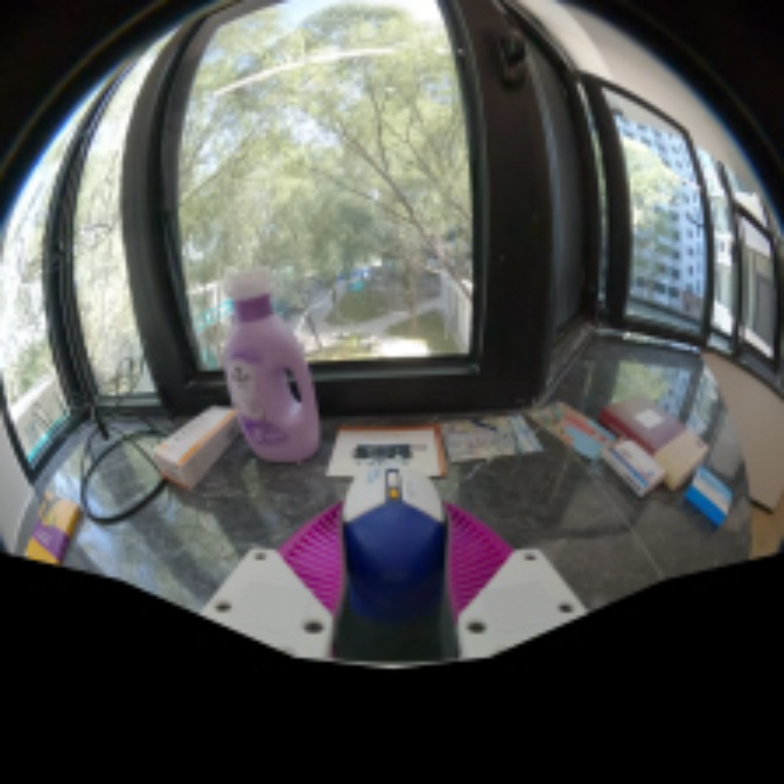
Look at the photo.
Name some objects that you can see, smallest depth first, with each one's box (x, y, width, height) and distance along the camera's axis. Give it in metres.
- white small box: [602, 438, 63, 59]; 0.323 m
- purple detergent bottle: [224, 266, 94, 196]; 0.348 m
- white small box: [154, 406, 84, 84]; 0.356 m
- dark red box: [598, 396, 88, 59]; 0.396 m
- white card: [326, 424, 122, 52]; 0.445 m

